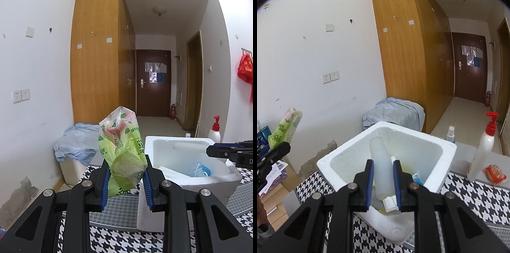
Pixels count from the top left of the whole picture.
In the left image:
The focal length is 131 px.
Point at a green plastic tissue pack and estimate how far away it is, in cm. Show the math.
Position in the image: (122, 147)
Edges: (101, 154), (143, 146)
Size in the image = √((143 − 101)² + (154 − 146)²) = 43 px
Physical size ≈ 3.6 cm
Distance from the camera = focal length × physical size / size in the image = 131 × 3.6 / 43 = 11.0 cm
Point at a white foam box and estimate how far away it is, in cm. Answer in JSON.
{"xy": [153, 219], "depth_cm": 19.1}
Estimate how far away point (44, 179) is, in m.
0.973
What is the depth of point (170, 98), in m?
3.730
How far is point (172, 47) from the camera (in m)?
3.246
